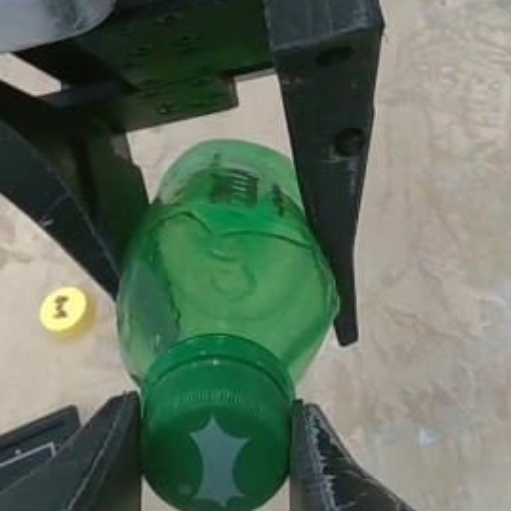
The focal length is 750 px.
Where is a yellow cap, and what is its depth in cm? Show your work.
Location: (67, 313)
Edges: (50, 330), (87, 294)
Apparent span = √((87 − 50)² + (330 − 294)²) = 52 px
Physical span ≈ 2.9 cm
Distance = focal length × physical span ÷ apparent span = 750 × 2.9 ÷ 52 = 41.8 cm
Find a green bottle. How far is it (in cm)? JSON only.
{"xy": [229, 294], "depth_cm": 16.9}
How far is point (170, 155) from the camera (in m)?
0.482
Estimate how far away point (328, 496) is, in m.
0.097
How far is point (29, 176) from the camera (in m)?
0.178
